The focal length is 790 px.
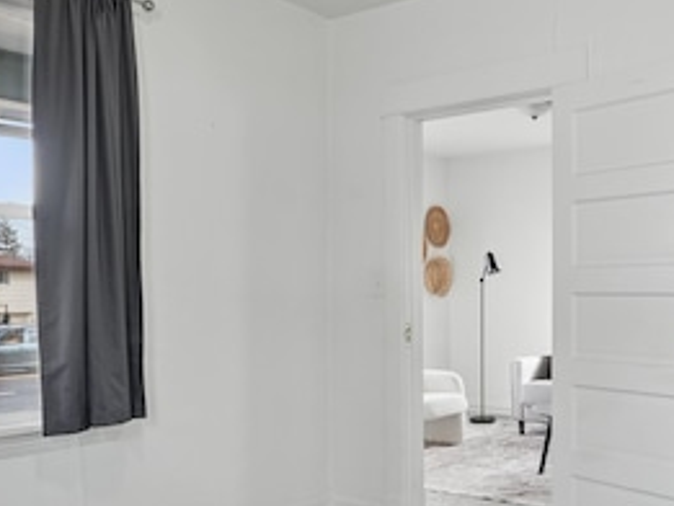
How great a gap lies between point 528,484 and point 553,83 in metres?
2.61

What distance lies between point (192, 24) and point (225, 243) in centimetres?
91

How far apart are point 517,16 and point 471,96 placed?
1.24ft

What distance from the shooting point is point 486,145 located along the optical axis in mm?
7490

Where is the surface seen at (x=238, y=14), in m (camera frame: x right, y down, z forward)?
(-0.41, -1.03, 3.62)

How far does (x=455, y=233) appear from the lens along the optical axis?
26.5 feet

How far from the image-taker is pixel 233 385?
11.4 ft

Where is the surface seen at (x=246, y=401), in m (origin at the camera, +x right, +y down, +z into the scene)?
(-0.39, 0.67, 3.52)

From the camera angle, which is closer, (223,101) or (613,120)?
(613,120)

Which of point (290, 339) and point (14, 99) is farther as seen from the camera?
point (290, 339)

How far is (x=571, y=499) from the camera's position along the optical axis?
9.73ft

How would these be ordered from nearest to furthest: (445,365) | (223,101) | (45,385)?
1. (45,385)
2. (223,101)
3. (445,365)

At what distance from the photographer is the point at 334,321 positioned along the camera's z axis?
12.9 ft

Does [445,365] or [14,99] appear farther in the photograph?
[445,365]

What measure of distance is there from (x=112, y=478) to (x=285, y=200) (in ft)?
4.80

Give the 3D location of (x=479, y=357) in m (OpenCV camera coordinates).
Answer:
(1.45, 1.06, 7.77)

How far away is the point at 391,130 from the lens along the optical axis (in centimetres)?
376

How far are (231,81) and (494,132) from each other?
12.6 ft

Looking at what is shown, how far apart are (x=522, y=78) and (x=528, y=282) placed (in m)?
4.51

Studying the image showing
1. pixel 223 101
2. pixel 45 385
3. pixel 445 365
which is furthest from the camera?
pixel 445 365

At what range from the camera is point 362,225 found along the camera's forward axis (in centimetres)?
384

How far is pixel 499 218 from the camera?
778 centimetres

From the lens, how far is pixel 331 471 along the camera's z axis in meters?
3.86
